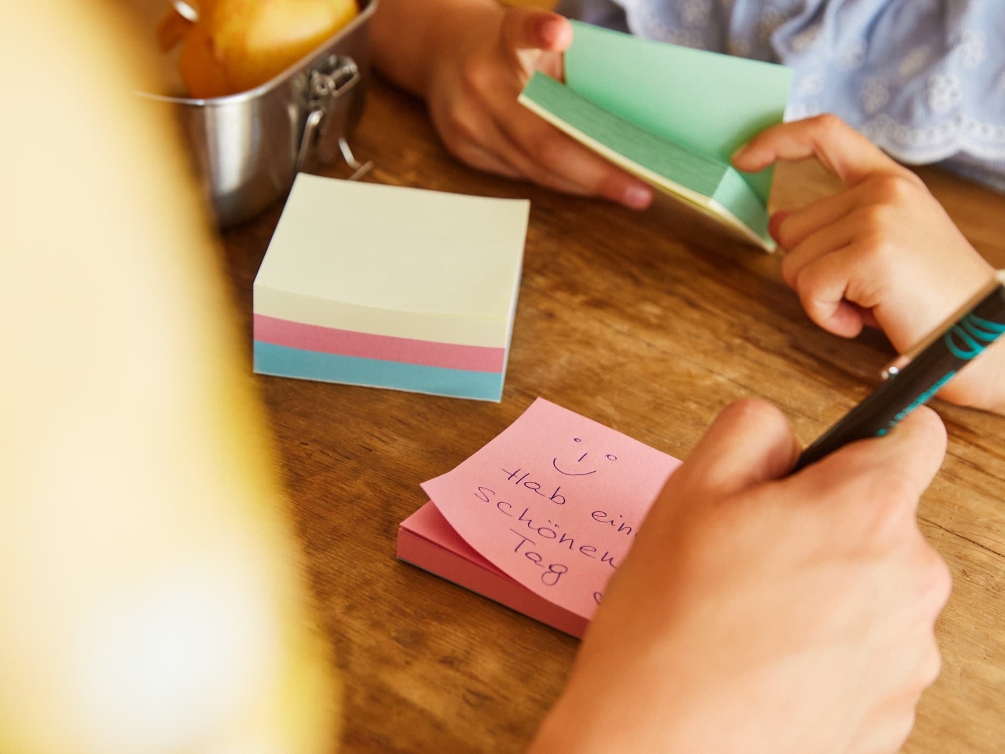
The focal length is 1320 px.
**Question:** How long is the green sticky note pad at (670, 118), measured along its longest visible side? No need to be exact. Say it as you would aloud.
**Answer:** eight centimetres

